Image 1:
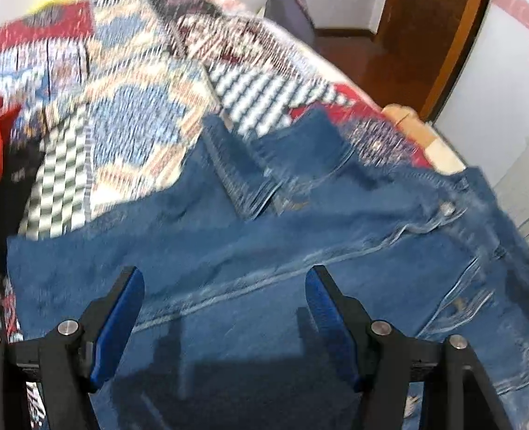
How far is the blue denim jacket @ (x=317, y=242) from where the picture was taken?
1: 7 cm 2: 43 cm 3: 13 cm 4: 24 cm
4
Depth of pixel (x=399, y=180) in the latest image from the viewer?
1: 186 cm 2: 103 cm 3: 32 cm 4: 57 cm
3
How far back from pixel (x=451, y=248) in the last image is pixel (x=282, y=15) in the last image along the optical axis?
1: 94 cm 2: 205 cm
1
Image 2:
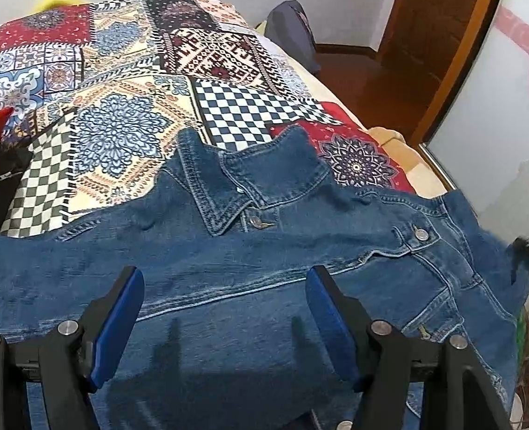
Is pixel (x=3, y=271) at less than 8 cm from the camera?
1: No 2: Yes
1
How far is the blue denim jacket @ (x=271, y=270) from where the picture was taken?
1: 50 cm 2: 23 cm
2
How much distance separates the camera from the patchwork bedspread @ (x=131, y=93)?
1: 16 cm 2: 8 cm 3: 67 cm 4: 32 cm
4
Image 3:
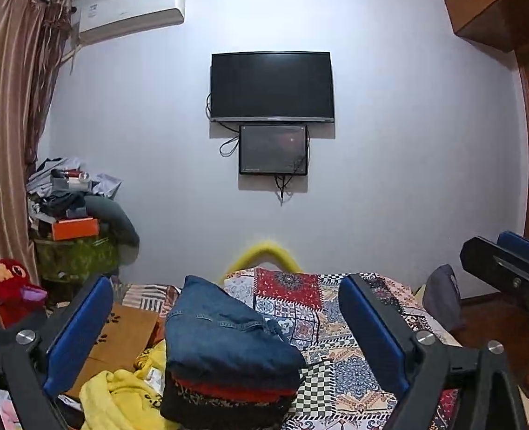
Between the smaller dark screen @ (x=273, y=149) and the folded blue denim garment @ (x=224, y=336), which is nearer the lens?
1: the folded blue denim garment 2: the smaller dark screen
1
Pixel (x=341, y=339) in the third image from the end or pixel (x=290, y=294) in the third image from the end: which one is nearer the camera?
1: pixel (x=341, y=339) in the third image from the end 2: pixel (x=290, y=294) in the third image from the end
1
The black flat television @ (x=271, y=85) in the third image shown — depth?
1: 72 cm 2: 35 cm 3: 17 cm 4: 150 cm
4
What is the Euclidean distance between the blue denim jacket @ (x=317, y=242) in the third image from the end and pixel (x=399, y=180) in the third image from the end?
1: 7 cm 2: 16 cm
2
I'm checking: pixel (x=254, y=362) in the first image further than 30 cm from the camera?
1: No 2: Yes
1
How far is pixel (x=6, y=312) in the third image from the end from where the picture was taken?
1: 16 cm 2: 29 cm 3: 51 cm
1
